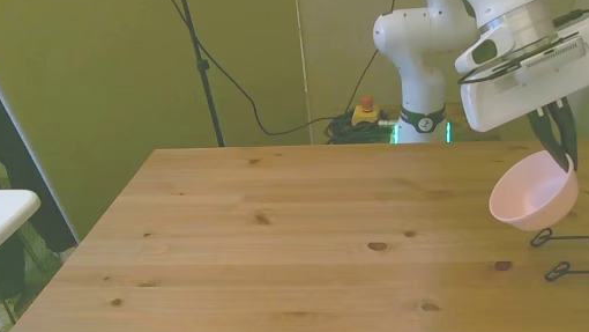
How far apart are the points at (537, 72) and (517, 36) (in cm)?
5.9
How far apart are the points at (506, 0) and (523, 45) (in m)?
0.057
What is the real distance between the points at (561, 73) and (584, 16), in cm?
7.9
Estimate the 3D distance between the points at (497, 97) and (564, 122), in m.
0.095
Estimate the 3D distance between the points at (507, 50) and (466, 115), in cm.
9.5
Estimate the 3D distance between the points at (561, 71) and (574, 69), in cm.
1.6
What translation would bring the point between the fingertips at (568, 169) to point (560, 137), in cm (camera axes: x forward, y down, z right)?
-1.3, -4.2, -1.7
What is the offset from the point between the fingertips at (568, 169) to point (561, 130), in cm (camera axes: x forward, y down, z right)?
-1.8, -5.1, -1.8
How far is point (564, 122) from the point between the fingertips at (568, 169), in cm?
6.6
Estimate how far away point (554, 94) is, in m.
0.582
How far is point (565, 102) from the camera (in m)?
0.590
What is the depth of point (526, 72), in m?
0.581
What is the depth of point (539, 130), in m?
0.599
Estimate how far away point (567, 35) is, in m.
0.572
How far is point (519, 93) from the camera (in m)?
0.583
